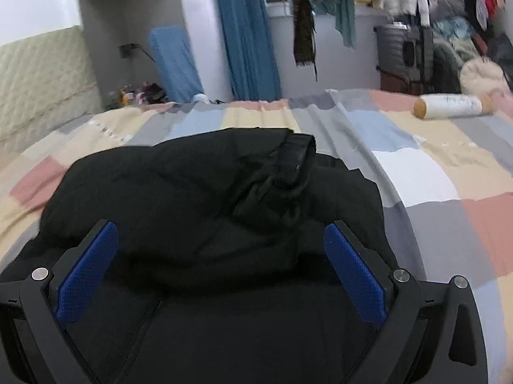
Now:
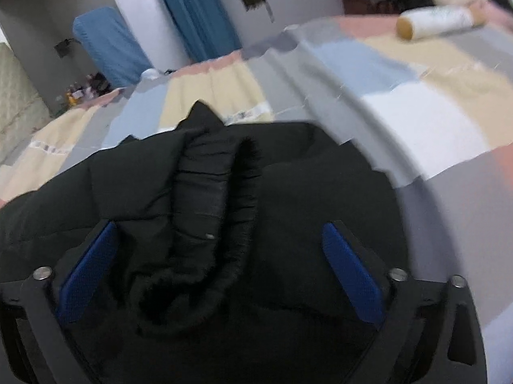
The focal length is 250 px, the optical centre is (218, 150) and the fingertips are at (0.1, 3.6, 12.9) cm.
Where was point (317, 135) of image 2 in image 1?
[337, 164]
